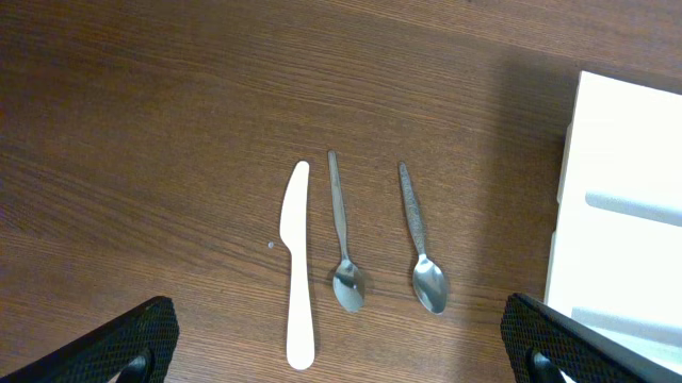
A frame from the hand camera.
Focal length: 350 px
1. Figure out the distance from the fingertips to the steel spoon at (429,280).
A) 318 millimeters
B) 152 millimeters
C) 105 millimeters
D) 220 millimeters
D) 220 millimeters
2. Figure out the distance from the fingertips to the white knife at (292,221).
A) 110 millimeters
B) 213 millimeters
B) 213 millimeters
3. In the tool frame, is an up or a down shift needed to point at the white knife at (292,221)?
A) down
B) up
A) down
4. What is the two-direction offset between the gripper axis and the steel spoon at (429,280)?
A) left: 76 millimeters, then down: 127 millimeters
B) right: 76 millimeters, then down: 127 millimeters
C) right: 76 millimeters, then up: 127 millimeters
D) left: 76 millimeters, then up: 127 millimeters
B) right: 76 millimeters, then down: 127 millimeters
